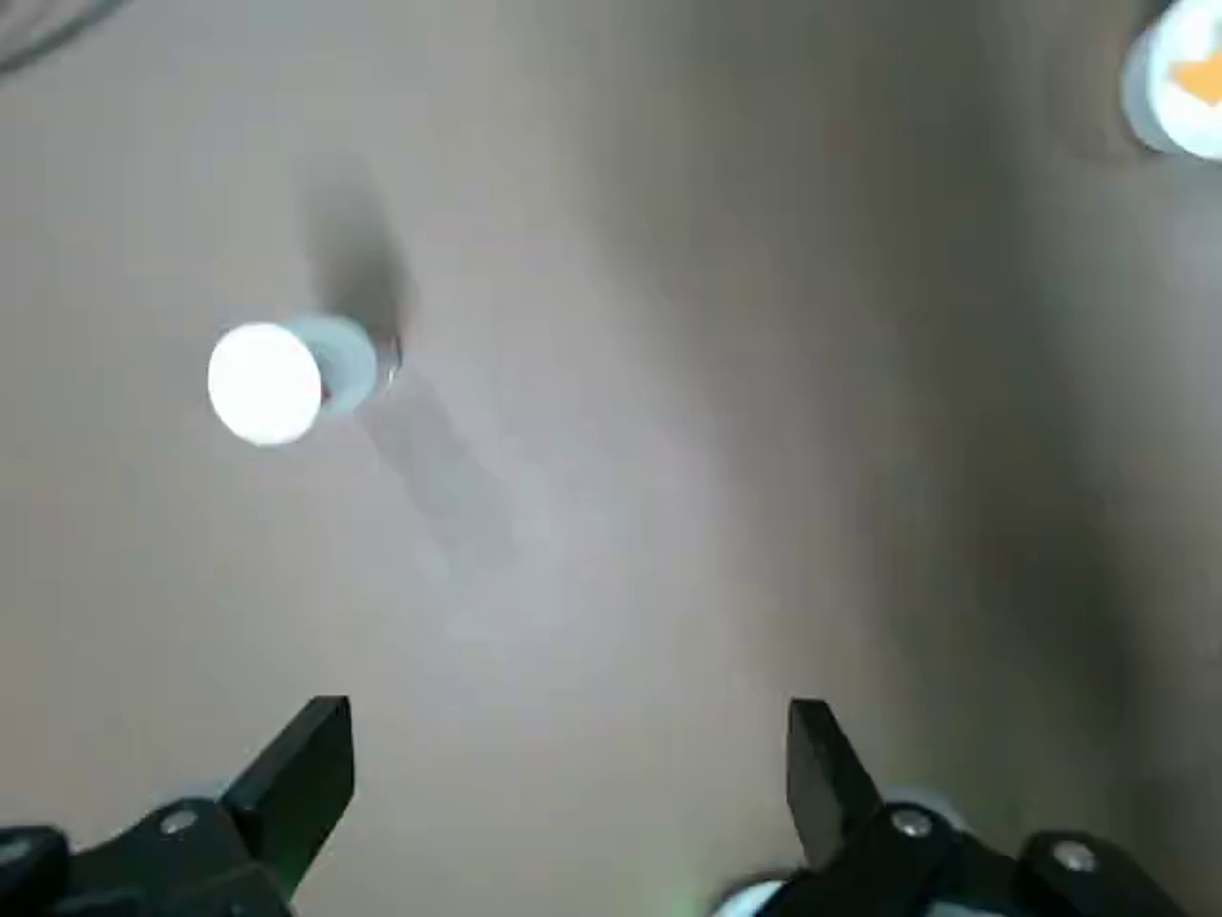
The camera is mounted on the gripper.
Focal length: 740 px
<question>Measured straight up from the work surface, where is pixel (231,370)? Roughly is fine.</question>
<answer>Approximately 7 in</answer>
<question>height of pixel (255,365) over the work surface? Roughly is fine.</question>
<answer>Approximately 7 in</answer>
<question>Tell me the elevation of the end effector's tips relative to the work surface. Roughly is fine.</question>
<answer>Approximately 17 in</answer>
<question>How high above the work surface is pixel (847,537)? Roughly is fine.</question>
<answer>Approximately 0 in</answer>
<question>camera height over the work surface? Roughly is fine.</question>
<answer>Approximately 23 in</answer>
